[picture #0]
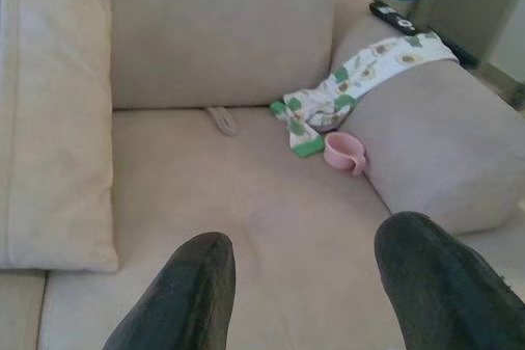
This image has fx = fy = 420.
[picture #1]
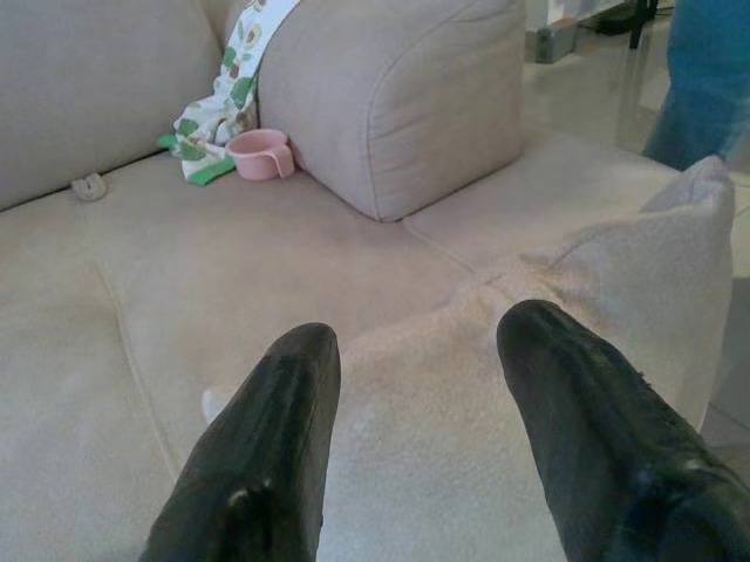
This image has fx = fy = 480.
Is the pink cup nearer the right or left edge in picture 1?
left

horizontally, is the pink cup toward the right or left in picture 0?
right

